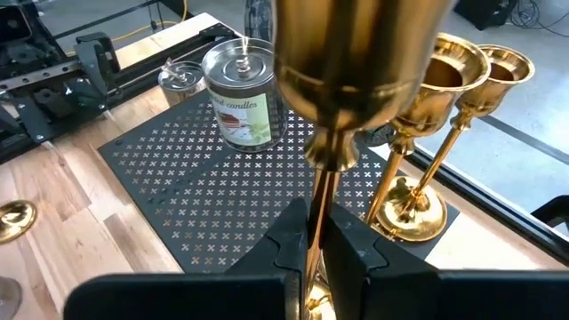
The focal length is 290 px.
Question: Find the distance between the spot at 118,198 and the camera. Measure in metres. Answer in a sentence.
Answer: The z-distance from the camera to the spot at 118,198 is 0.44 metres.

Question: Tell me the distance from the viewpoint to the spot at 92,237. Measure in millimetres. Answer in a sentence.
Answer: In this image, the depth of the spot at 92,237 is roughly 401 millimetres.

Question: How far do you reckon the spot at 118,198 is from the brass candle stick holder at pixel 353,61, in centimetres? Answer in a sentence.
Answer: The spot at 118,198 and the brass candle stick holder at pixel 353,61 sit about 47 centimetres from each other.

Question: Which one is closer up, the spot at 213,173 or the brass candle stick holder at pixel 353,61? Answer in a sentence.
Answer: Between the spot at 213,173 and the brass candle stick holder at pixel 353,61, the lens is nearest to the brass candle stick holder at pixel 353,61.

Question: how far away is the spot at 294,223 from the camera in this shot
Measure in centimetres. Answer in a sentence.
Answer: The camera sees the spot at 294,223 at a depth of 8 centimetres.

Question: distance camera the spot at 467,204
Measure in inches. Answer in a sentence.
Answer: Looking through the camera, the spot at 467,204 is about 16 inches away.

